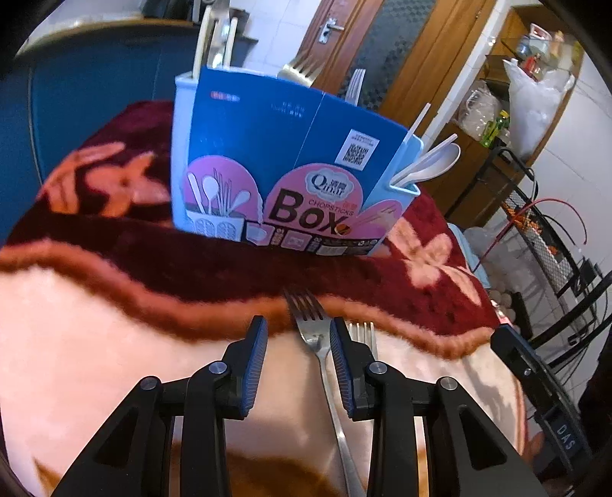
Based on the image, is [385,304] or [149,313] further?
[385,304]

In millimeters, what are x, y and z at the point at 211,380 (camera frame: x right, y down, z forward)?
(-30, 40, 68)

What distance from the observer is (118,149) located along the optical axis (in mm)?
189

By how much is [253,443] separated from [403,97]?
1514 mm

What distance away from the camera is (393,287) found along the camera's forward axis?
0.20 metres

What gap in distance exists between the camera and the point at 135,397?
54 millimetres

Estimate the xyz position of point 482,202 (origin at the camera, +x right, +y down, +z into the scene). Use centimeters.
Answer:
(56.4, -18.3, 55.6)

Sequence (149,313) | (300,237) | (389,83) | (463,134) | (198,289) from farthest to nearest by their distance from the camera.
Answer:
1. (389,83)
2. (463,134)
3. (300,237)
4. (198,289)
5. (149,313)

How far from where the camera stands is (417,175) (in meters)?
0.18

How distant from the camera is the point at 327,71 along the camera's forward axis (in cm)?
98.9

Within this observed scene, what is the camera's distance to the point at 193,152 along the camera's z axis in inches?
4.56

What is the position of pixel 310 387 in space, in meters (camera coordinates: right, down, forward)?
(0.005, 0.072, 0.121)

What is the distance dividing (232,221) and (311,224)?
0.06 m

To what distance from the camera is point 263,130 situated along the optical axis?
4.30 inches

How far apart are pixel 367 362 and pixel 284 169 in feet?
0.35

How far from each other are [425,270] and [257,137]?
0.21m

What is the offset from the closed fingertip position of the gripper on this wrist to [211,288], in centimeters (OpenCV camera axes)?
(-5.5, -1.8, 0.8)

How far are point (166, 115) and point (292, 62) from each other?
0.26 m

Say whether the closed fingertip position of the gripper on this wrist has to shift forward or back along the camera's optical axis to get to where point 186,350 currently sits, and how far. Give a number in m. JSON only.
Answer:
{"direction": "back", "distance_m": 0.020}

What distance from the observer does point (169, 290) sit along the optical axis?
0.13m

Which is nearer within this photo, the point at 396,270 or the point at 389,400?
the point at 389,400

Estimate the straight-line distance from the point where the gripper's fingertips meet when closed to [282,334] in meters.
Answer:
0.01

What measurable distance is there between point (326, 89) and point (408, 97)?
18.75 inches

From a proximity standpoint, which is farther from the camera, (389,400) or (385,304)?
(385,304)

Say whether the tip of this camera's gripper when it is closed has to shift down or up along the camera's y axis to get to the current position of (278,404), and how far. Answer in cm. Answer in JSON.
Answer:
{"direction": "down", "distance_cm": 4.2}

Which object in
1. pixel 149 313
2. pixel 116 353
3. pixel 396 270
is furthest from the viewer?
pixel 396 270

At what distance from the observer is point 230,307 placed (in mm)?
136
